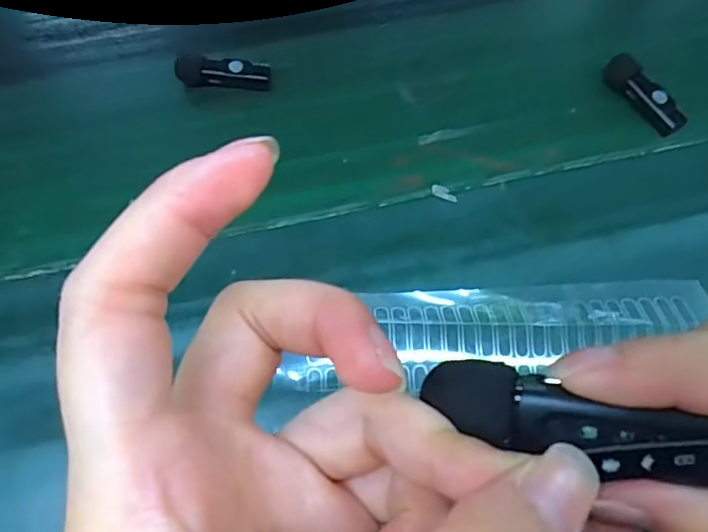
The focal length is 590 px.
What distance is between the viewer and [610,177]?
1.213ft

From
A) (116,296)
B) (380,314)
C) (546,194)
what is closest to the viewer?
(116,296)

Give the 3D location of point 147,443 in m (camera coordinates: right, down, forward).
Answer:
(-0.030, 0.026, 0.086)

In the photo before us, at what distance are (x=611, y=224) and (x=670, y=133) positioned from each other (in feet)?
0.276

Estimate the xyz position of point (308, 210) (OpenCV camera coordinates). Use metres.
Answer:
(-0.028, -0.034, 0.360)

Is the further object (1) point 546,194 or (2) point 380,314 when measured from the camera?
(1) point 546,194

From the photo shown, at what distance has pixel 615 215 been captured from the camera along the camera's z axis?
355mm

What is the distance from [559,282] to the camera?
0.327 meters

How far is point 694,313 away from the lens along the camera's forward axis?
312mm

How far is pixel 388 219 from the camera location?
35.2 cm

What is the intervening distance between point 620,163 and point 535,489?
335 mm

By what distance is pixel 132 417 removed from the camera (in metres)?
0.087

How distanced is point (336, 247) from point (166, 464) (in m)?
0.260

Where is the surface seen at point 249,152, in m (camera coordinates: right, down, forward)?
(-0.018, -0.019, 0.100)

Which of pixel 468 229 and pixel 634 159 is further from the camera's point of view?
pixel 634 159

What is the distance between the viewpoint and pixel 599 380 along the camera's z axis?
0.333 ft

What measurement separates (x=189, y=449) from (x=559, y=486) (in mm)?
57

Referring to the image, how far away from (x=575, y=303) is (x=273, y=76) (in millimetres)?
252

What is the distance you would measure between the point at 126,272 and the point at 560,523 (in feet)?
0.253

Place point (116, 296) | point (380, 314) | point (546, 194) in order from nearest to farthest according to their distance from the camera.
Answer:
point (116, 296) < point (380, 314) < point (546, 194)

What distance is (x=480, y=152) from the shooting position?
37.8cm

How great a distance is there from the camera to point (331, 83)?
1.352ft

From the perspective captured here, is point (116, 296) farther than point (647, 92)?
No
